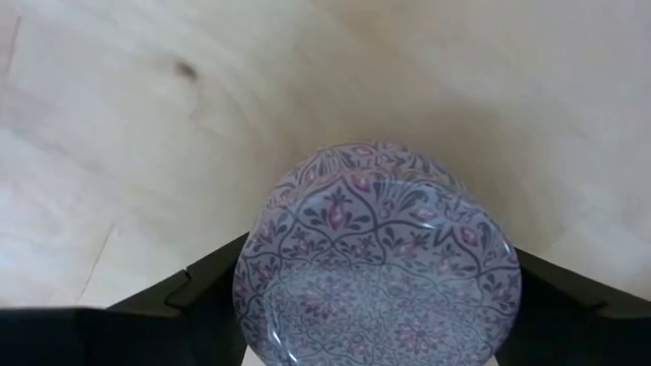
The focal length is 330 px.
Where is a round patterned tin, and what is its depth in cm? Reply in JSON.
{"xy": [376, 253], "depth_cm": 6.3}
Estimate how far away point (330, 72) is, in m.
0.091
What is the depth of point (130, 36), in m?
0.092
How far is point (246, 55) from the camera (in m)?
0.091
